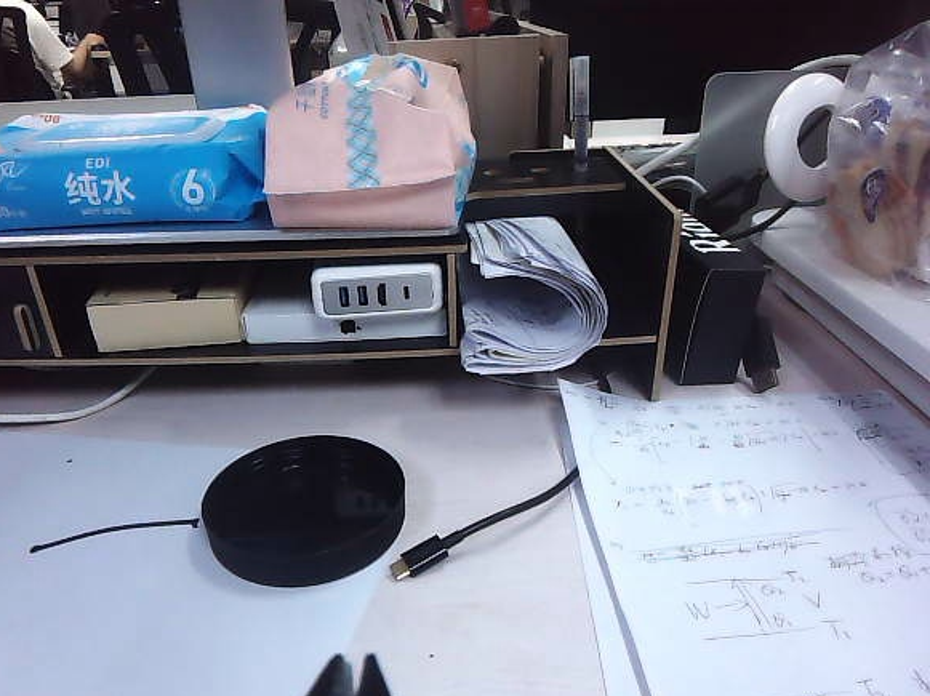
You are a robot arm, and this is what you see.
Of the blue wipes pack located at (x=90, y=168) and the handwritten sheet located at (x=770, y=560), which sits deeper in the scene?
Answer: The blue wipes pack
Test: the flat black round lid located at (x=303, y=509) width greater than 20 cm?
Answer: Nope
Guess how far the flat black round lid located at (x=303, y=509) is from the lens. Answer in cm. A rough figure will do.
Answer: 37 cm
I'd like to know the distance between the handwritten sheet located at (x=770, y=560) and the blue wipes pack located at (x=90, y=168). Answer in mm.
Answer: 405 mm
